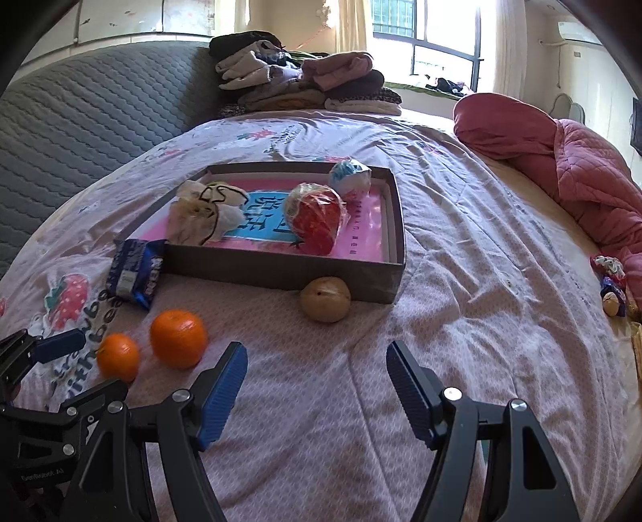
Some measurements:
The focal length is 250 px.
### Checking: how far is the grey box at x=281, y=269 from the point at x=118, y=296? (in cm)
15.4 cm

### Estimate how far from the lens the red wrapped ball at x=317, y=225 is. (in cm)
19.9 cm

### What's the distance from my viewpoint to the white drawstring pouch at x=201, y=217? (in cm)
22.7 cm

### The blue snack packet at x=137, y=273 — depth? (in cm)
16.8 cm

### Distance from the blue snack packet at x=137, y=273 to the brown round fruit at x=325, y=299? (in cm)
16.0 cm

